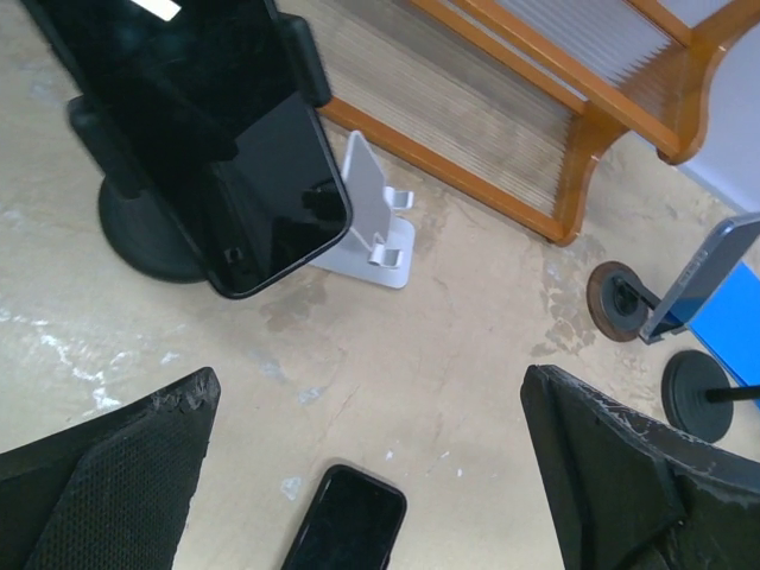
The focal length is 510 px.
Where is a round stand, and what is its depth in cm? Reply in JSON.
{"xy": [146, 240], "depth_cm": 36.4}
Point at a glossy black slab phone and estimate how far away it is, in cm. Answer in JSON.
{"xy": [181, 71], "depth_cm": 17.8}
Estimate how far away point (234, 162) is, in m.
0.203
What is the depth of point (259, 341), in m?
0.400
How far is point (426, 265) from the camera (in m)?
0.482
